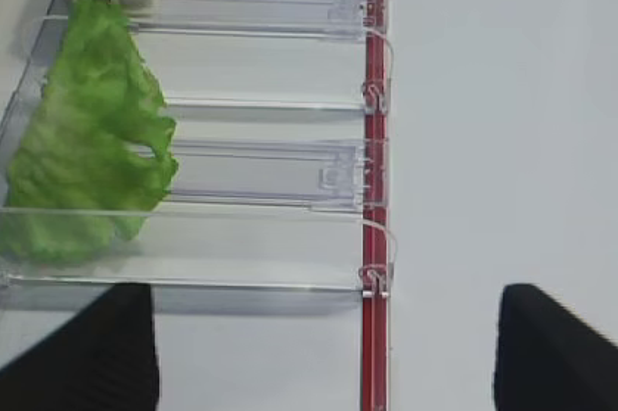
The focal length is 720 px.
1. The red strip at column 372, row 134 is to the right of the end effector, true? Answer in JSON.
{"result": true}
2. Measured only along the gripper's pointing direction, how far away from the fingertips is the red strip at column 372, row 134? Report lengths in centimeters. Answer in JSON.
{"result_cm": 24.2}
